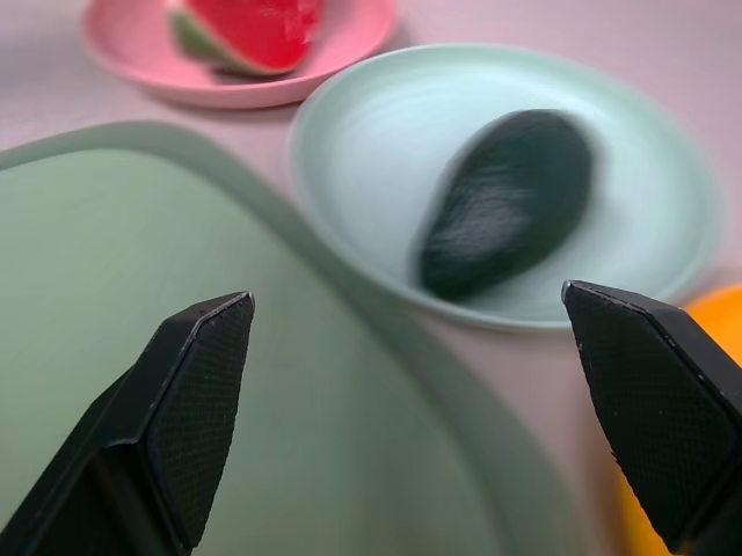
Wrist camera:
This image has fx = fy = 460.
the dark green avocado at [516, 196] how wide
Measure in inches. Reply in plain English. My estimate is 2.0 inches.
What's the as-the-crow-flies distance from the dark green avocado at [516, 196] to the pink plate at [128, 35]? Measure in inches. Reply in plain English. Just about 10.5 inches.
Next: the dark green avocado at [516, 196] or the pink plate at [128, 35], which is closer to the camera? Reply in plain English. It's the dark green avocado.
